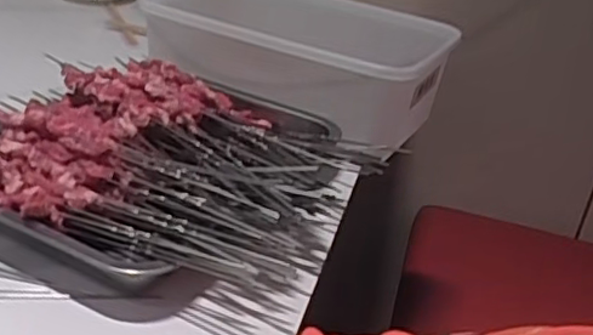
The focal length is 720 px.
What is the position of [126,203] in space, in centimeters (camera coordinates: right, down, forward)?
(-13.5, 2.8, 56.7)

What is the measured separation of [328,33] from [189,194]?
2.072 ft

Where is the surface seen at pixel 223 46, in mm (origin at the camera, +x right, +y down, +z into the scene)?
(-85, -141, 835)

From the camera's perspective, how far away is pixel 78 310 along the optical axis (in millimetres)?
511

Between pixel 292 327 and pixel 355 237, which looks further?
pixel 355 237

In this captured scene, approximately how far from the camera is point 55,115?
24.54 inches

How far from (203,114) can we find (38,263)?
215 mm

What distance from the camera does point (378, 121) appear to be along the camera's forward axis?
0.830 m

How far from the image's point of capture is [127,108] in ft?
2.077

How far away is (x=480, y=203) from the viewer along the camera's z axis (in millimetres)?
1426

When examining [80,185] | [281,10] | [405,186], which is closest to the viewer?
[80,185]

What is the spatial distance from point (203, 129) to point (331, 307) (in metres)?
1.158

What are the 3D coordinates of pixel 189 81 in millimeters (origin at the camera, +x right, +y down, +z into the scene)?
(-109, -87, 731)

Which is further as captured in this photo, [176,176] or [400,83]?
[400,83]

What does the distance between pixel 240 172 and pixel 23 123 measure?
0.632ft

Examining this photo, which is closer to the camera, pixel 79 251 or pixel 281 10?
pixel 79 251

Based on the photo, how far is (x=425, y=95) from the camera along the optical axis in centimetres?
85.5

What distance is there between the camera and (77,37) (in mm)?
1147

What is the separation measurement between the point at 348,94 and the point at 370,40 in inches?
13.89

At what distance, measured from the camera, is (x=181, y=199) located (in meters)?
0.560

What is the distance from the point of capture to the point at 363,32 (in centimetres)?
109.8

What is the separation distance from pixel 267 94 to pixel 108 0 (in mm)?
659

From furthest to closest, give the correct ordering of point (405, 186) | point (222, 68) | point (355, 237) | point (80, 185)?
point (355, 237) > point (405, 186) > point (222, 68) > point (80, 185)
